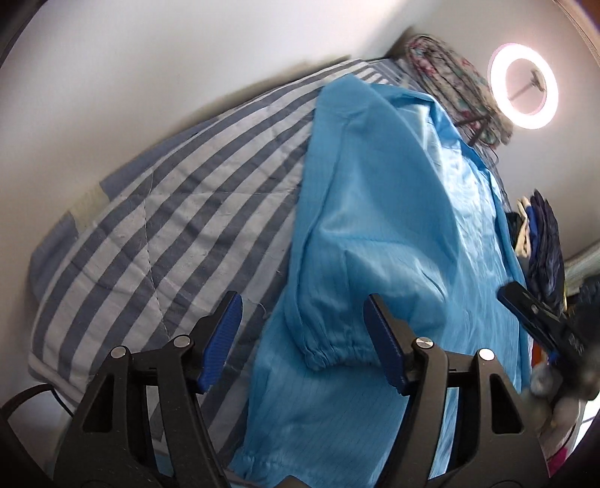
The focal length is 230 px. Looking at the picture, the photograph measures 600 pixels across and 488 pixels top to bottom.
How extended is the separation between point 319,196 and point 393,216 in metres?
0.07

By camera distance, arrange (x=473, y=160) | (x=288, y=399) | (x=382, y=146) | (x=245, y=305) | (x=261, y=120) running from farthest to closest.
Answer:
1. (x=473, y=160)
2. (x=382, y=146)
3. (x=261, y=120)
4. (x=245, y=305)
5. (x=288, y=399)

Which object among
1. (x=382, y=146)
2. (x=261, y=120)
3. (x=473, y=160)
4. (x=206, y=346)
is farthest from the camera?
(x=473, y=160)

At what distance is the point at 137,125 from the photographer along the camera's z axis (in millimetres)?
125

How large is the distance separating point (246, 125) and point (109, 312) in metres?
0.17

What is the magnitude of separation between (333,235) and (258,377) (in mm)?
103

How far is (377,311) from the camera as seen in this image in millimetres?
95

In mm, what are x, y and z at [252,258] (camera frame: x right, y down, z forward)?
(-29, 12, 143)

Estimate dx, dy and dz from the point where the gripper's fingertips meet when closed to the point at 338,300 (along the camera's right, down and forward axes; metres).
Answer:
(0.024, 0.003, 0.009)

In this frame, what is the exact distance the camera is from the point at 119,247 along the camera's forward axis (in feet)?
0.34

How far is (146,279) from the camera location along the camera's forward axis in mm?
107

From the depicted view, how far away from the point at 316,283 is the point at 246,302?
0.145 feet

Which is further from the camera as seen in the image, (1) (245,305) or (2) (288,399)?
(1) (245,305)

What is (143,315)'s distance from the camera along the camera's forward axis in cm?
9.9

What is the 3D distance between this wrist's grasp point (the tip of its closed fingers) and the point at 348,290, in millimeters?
33

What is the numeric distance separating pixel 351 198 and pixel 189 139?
137 mm

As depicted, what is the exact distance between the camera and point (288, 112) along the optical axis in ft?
0.70

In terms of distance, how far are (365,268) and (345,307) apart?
2.7cm

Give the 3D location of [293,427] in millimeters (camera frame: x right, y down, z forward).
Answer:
(-4, 107, 101)

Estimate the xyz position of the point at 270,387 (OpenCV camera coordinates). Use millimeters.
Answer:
(-16, 79, 105)

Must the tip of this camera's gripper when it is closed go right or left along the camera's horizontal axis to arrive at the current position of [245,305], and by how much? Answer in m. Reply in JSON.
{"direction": "left", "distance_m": 0.031}

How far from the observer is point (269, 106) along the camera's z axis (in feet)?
0.67

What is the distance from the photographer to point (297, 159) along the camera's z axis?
192 mm

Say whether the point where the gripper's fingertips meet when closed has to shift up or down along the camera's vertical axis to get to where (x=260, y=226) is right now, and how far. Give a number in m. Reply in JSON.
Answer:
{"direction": "up", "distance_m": 0.043}

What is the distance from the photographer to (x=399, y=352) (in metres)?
0.07

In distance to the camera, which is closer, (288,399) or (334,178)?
(288,399)
